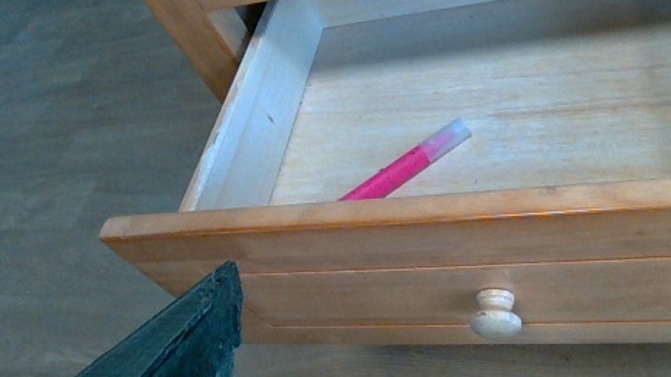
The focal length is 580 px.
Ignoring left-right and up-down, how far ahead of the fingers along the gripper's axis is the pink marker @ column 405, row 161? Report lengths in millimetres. About 260 millimetres.
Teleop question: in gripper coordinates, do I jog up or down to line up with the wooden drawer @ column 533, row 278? Down.
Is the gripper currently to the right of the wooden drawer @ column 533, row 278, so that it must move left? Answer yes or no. No.
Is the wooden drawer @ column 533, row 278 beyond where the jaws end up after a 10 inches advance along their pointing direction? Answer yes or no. No.
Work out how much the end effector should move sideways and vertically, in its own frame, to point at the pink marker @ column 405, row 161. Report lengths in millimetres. 18 millimetres left, then 136 millimetres down.
